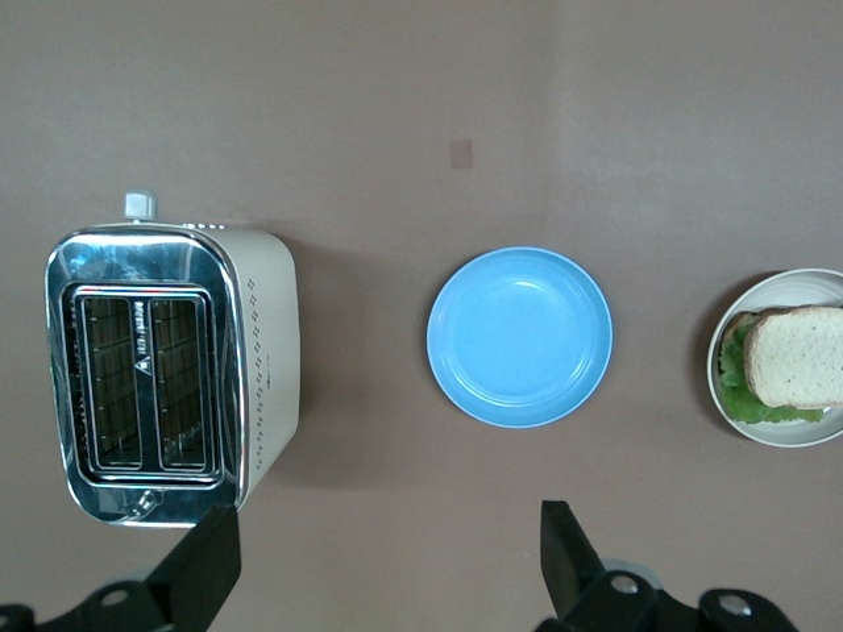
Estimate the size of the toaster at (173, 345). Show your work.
Real size ≈ 24.5 cm
Edge pixels: (169, 224), (179, 526)
Size in pixels = √((179 − 169)² + (526 − 224)²) = 302 px
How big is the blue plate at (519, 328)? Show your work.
Real size ≈ 19.9 cm
Edge pixels: (427, 337), (611, 337)
Size in pixels = 611 − 427 = 184 px
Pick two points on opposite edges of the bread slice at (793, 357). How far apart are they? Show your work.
Real size ≈ 10.1 cm
Edge pixels: (793, 308), (793, 406)
Size in pixels = 406 − 308 = 98 px
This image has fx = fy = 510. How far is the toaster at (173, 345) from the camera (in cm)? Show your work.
Distance = focal length × real size ÷ size in pixels = 510 × 24.5 ÷ 302 = 41.4 cm
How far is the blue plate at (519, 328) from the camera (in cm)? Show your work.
Distance = focal length × real size ÷ size in pixels = 510 × 19.9 ÷ 184 = 55.2 cm
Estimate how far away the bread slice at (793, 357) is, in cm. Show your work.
Distance = focal length × real size ÷ size in pixels = 510 × 10.1 ÷ 98 = 52.6 cm
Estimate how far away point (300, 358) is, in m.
0.579
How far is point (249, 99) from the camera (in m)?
0.533
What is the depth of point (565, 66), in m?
0.522
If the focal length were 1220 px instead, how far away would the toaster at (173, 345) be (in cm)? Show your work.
Distance = focal length × real size ÷ size in pixels = 1220 × 24.5 ÷ 302 = 99.0 cm
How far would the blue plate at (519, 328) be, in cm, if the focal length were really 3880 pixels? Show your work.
Distance = focal length × real size ÷ size in pixels = 3880 × 19.9 ÷ 184 = 419.6 cm
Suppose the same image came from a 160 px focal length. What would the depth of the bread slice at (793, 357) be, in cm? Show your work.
Distance = focal length × real size ÷ size in pixels = 160 × 10.1 ÷ 98 = 16.5 cm
